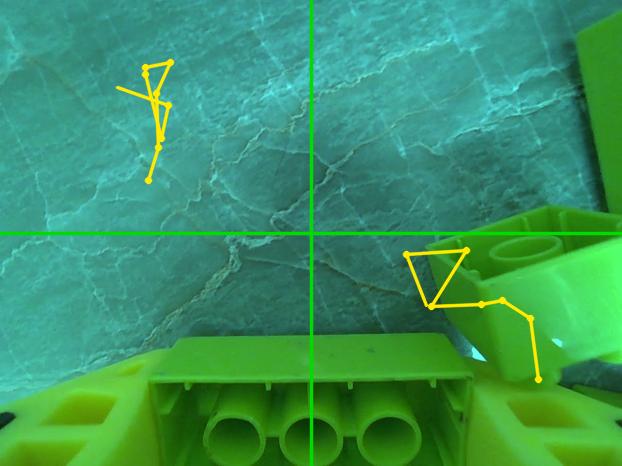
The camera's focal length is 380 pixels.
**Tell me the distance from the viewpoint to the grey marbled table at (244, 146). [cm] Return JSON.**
{"estimate_cm": 9.0}

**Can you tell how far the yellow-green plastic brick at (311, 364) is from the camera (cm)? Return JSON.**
{"estimate_cm": 7.9}

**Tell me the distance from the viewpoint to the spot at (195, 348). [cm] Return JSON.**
{"estimate_cm": 8.8}

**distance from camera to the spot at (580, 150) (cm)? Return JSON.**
{"estimate_cm": 8.8}

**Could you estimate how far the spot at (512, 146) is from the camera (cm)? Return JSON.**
{"estimate_cm": 8.9}

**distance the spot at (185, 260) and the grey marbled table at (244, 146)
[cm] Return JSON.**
{"estimate_cm": 3.2}

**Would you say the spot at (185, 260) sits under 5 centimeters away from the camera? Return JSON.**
{"estimate": false}

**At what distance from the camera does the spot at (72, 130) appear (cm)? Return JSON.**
{"estimate_cm": 9.0}

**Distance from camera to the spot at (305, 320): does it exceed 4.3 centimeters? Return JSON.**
{"estimate": true}

